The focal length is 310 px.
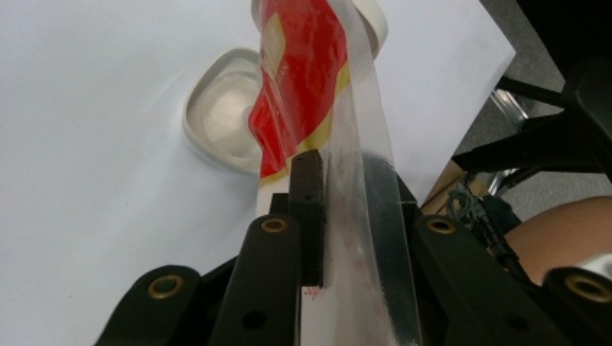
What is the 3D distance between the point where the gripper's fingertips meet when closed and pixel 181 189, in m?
0.213

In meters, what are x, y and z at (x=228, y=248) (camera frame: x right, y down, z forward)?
(-0.074, 0.073, 0.301)

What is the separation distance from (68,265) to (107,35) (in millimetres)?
195

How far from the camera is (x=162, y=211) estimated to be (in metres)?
0.279

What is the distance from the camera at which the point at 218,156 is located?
0.202 m

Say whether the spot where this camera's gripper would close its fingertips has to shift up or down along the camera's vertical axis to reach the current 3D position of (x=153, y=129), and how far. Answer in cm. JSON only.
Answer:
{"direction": "up", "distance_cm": 4.1}

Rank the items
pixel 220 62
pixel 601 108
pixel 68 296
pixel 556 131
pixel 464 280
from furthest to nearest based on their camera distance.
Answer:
pixel 556 131 > pixel 601 108 > pixel 68 296 > pixel 220 62 > pixel 464 280

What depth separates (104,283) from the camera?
10.38 inches

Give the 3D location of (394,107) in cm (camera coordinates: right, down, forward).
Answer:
(10.4, -7.7, 36.7)

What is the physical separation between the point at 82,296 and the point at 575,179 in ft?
6.962

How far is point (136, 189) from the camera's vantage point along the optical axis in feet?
0.891

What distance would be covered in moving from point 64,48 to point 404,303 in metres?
0.313

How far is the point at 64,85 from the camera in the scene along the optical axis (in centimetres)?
25.2

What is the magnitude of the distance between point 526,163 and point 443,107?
9.14 inches

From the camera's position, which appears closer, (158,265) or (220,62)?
(220,62)

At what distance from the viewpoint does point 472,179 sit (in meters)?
0.495

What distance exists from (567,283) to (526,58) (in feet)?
6.097

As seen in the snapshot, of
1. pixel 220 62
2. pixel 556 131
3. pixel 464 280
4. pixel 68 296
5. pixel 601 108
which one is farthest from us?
pixel 556 131

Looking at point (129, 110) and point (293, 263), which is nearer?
point (293, 263)

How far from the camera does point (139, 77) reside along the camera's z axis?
10.70 inches

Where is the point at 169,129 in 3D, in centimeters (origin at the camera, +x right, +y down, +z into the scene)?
(-12.3, -4.0, 28.1)

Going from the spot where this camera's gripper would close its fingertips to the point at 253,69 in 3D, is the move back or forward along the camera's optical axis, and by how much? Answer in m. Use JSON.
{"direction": "forward", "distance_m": 0.111}

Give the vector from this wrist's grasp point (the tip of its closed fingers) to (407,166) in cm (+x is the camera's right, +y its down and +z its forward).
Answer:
(11.3, -1.0, 26.5)

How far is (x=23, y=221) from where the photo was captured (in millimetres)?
243

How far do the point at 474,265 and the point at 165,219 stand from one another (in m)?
0.271

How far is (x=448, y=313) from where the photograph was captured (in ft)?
0.197

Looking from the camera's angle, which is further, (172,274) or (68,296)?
(68,296)
